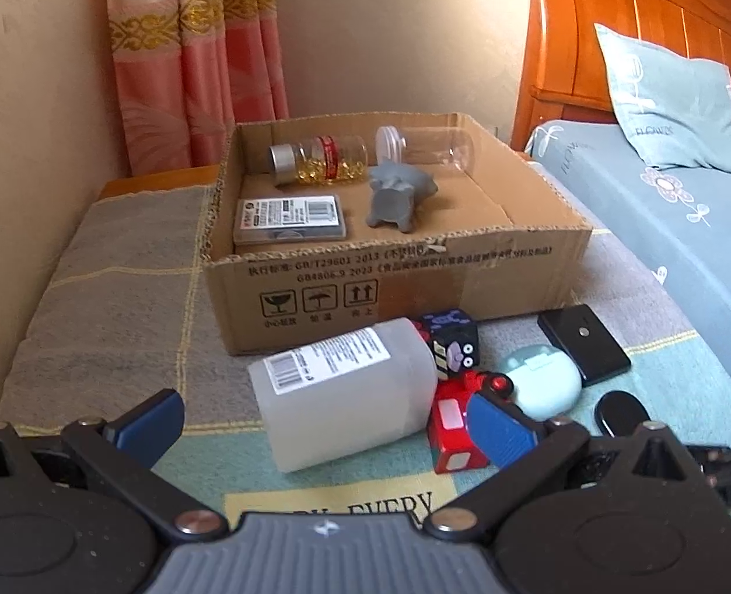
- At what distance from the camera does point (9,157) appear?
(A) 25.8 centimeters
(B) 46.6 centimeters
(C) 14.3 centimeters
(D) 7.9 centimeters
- (A) 25.8 centimeters
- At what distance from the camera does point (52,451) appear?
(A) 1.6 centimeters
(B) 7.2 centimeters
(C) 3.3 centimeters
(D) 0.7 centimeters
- (B) 7.2 centimeters
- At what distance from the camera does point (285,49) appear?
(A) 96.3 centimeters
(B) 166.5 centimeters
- (A) 96.3 centimeters
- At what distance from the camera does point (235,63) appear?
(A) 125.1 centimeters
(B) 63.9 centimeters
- (B) 63.9 centimeters
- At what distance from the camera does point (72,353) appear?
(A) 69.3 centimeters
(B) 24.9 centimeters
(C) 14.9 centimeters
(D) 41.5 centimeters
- (B) 24.9 centimeters
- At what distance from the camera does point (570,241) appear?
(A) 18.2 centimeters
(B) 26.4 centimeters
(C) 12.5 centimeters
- (B) 26.4 centimeters
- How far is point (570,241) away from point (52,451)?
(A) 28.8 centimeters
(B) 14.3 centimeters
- (A) 28.8 centimeters
